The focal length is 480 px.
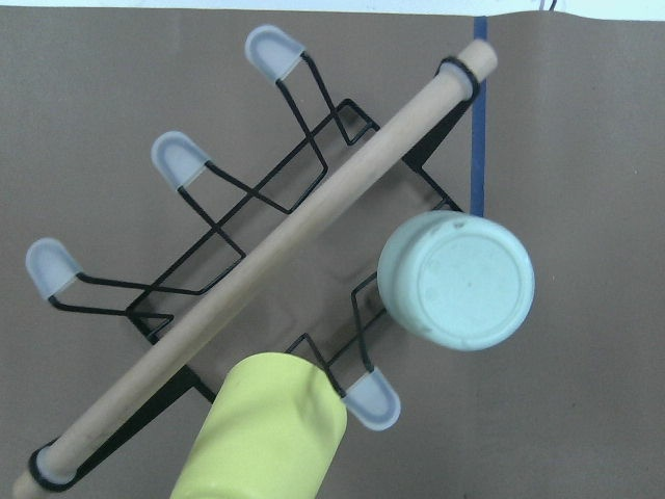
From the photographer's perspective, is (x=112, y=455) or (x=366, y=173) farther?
(x=112, y=455)

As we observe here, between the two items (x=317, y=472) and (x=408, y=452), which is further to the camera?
(x=408, y=452)

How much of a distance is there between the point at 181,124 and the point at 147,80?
43 millimetres

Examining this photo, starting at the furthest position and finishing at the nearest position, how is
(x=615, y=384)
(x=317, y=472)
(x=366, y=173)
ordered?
(x=615, y=384), (x=317, y=472), (x=366, y=173)

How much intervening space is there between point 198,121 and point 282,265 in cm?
22.2

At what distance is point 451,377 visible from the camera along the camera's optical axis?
363 millimetres

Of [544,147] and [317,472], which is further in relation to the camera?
[544,147]

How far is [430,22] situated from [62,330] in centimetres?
36.4

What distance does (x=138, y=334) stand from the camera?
0.365 meters

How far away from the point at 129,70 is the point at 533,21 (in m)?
0.310

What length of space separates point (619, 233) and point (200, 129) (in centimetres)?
32.7

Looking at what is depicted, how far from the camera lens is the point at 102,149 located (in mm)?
369

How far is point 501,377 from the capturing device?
362 millimetres

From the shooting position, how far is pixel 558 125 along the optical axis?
0.365 m

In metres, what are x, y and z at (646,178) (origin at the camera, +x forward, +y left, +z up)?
(0.363, -0.237, 0.056)

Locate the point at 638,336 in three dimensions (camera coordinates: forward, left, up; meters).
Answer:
(0.361, -0.229, -0.063)

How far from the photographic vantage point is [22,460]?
1.198 ft

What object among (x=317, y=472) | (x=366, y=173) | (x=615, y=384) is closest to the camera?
(x=366, y=173)

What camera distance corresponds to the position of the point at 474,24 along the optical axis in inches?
14.47

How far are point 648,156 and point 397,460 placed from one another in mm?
297

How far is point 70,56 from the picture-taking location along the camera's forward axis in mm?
370

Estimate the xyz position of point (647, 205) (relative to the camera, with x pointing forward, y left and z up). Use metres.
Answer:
(0.363, -0.237, 0.035)

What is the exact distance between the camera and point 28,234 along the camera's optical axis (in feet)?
1.206
